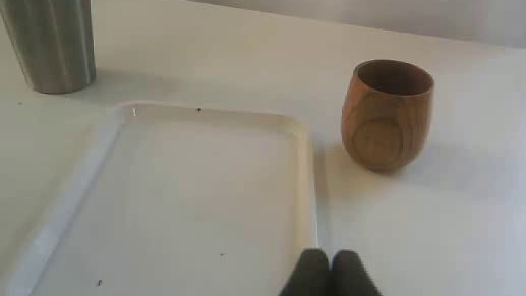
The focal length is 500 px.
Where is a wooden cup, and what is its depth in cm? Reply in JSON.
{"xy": [388, 105], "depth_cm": 39.2}
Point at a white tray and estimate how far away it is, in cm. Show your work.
Position in the image: (179, 224)
Endpoints: (45, 213), (314, 221)
Size in the image = sqrt((314 - 45)**2 + (221 - 213)**2) = 269 px
Real size ~ 18.2 cm
Depth = focal length * real size / size in the image = 500 * 18.2 / 269 = 33.8 cm
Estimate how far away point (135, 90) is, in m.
0.506
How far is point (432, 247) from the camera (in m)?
0.364
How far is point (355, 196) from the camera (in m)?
0.404
